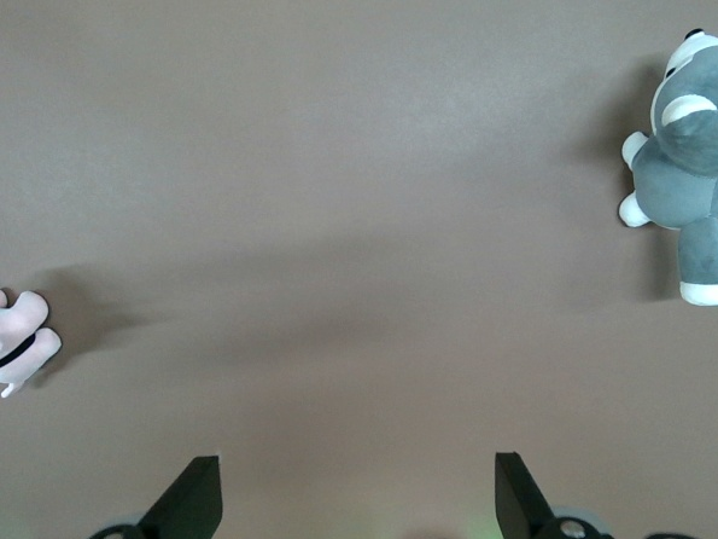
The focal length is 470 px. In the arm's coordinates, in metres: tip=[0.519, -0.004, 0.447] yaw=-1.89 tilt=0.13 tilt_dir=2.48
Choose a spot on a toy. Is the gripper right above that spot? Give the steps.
Toy: at (712, 105)
Where the gripper would land: (392, 254)
Gap right in the image ≈ 0.288 m
Gap up in the image ≈ 0.156 m
Image right, in the arm's axes = (cos(yaw), sin(yaw)) = (cos(-1.89), sin(-1.89)) = (-0.314, -0.949)
Image up, in the arm's axes = (-sin(yaw), cos(yaw)) = (0.949, -0.314)
Move = gap right × image right + gap up × image up = 0.288 × (-0.314, -0.949) + 0.156 × (0.949, -0.314) = (0.058, -0.322) m
Target = tip + move = (0.519, -0.004) + (0.058, -0.322) = (0.577, -0.326) m
Length of the move = √(0.058² + (-0.322)²) = 0.327 m
Lined up (within 0.02 m)? 0.327 ≥ 0.02, so no
